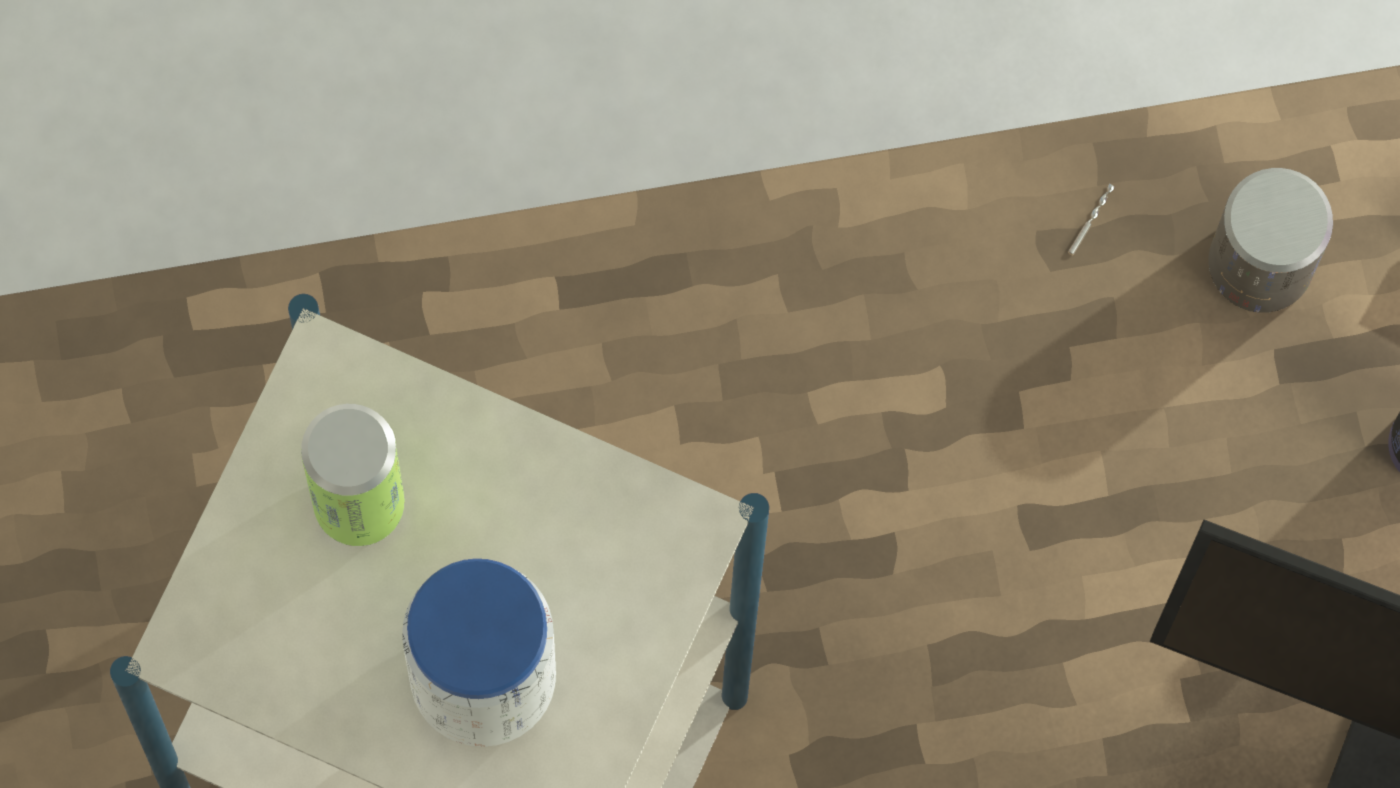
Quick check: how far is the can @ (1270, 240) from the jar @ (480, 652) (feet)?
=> 2.9 feet
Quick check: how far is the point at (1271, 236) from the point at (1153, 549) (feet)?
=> 0.8 feet
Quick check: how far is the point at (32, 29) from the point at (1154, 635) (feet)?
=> 4.8 feet
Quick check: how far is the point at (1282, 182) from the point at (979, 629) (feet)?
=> 1.2 feet
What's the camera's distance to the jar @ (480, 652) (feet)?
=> 9.9 feet
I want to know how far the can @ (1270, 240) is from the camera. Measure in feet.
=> 12.1 feet
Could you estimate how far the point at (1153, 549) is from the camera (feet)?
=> 12.3 feet
